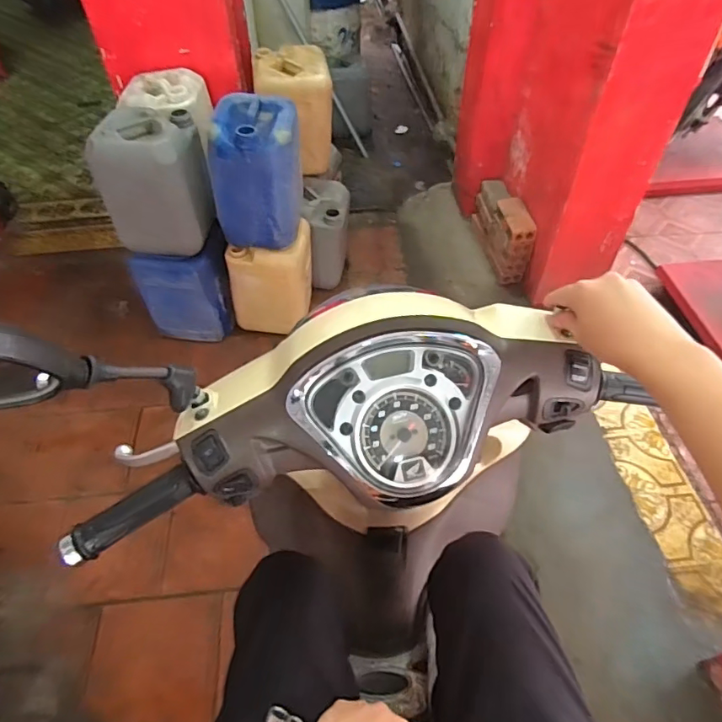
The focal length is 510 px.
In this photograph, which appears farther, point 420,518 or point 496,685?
point 420,518

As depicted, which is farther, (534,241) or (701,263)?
(701,263)

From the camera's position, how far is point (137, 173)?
1381 mm

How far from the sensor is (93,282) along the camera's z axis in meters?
2.076

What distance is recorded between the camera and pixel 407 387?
0.487 meters

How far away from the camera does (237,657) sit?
53.8cm

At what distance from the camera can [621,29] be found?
1216 mm

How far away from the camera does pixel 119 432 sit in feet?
6.118

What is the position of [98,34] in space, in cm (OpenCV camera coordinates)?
(-84.5, -105.1, 156.4)

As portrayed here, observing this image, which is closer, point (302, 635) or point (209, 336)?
point (302, 635)

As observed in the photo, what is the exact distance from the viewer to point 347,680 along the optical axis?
1.835ft

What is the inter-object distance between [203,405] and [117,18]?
166.8 cm

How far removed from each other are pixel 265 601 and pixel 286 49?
1717mm

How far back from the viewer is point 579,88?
1.444 metres

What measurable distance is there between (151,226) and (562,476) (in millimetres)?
1391

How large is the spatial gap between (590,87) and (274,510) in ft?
4.596

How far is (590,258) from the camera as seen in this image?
5.787 ft

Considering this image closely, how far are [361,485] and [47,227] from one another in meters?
2.359

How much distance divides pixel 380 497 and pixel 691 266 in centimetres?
213.1

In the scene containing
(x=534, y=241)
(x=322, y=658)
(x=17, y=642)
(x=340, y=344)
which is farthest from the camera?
(x=534, y=241)

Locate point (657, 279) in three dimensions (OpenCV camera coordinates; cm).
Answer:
(122.0, -33.9, 206.7)

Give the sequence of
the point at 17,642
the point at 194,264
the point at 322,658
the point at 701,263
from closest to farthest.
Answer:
the point at 322,658 → the point at 17,642 → the point at 194,264 → the point at 701,263

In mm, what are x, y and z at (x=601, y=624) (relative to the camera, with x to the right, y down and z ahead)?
(569, 621, 1236)
